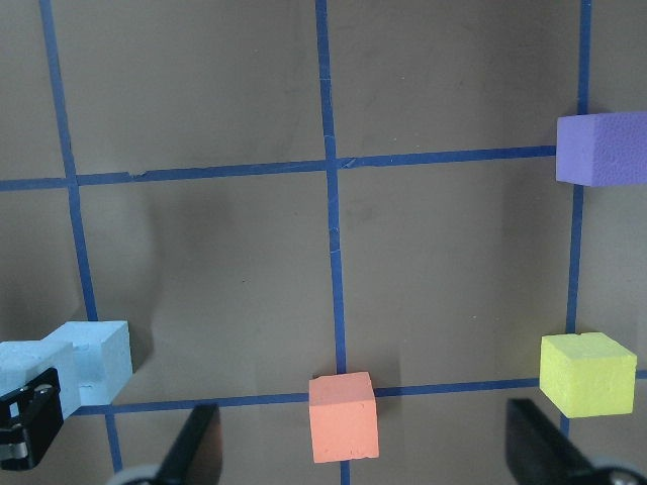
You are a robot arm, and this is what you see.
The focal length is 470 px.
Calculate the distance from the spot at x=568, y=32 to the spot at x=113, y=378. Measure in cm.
52.2 centimetres

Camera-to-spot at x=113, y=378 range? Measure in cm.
43.6 centimetres

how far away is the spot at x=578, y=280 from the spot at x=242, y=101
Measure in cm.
37.1 centimetres

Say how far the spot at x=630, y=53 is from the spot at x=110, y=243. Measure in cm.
51.6 centimetres

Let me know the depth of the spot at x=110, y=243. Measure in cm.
45.4 centimetres

